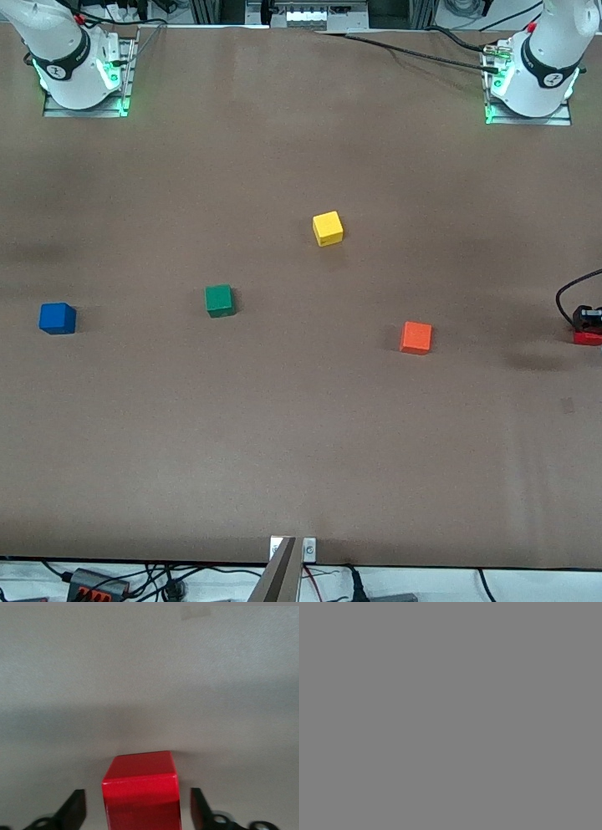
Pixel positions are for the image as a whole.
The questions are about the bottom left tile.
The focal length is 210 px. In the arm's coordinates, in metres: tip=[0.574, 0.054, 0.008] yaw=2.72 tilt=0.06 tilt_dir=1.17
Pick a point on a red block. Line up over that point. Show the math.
Red block: pixel (142, 797)
Going straight down, the gripper lands at: (138, 794)
Offset right in the picture: about 0.004 m
Offset up in the picture: about 0.015 m
Picture right, in the arm's axes = (cos(yaw), sin(yaw)) = (cos(2.72), sin(2.72)) = (-0.912, 0.409)
Picture up, in the arm's axes = (-sin(yaw), cos(yaw)) = (-0.409, -0.912)
Move = offset right * picture right + offset up * picture up = 0.004 * (-0.912, 0.409) + 0.015 * (-0.409, -0.912) = (-0.010, -0.012) m
New position = tip + move = (0.574, 0.054) + (-0.010, -0.012) = (0.564, 0.042) m
Length of the move = sqrt((-0.010)^2 + (-0.012)^2) = 0.016 m
Lined up before moving (within 0.02 m)? 0.016 < 0.02, so yes
